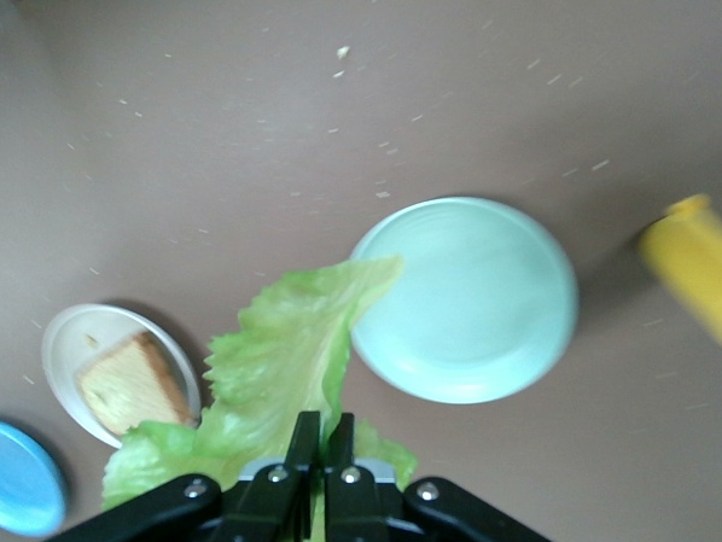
I need the actual distance from the spot at (207, 191) to the leaf seen at (279, 367), not the on-screen one.

0.340m

How far does the spot at (168, 338) sit from the spot at (394, 5)?

0.395m

Can you tell me whether the leaf seen at (279, 367) or the spot at (207, 191) is closer to the camera?

the leaf seen at (279, 367)

What's the as-the-crow-flies distance from the spot at (15, 403) to the spot at (184, 229)?

0.402m

What's the range from the camera to the spot at (394, 5)?

0.366m

Report the depth value at the spot at (168, 338).

0.508m

dist the spot at (164, 322) to the spot at (100, 433)?

0.184m

